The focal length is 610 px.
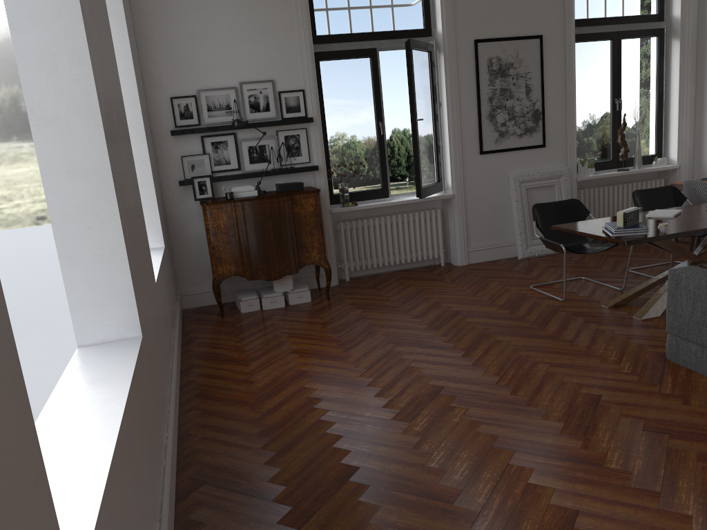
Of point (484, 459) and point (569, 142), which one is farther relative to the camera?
point (569, 142)

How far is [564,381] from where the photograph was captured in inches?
160

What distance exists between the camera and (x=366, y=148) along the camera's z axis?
737cm

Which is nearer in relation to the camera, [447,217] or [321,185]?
[321,185]

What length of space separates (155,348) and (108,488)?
6.03 feet

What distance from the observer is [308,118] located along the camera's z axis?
6676 millimetres

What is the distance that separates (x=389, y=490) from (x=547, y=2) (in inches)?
253

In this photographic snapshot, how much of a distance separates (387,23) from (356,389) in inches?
186

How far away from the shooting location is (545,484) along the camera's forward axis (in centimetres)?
296

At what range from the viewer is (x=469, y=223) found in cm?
760

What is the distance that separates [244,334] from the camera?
5.78 metres

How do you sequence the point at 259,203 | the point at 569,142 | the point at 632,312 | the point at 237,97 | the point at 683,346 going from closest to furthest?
the point at 683,346, the point at 632,312, the point at 259,203, the point at 237,97, the point at 569,142

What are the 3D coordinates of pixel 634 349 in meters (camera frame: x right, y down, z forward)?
(2.07, 0.52, 4.49)

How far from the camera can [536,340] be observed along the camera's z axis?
4.87m

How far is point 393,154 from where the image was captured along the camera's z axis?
34.9 ft

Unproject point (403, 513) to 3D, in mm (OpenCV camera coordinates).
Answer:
(233, 1097, 2851)

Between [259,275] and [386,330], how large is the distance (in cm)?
161

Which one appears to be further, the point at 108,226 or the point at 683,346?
the point at 683,346

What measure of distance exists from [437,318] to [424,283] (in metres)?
1.32

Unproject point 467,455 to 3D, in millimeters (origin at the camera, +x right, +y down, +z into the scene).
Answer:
(611, 954, 3290)

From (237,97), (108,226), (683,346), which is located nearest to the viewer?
(108,226)

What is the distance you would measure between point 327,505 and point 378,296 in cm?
379

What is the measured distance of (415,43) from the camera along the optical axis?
6804 millimetres
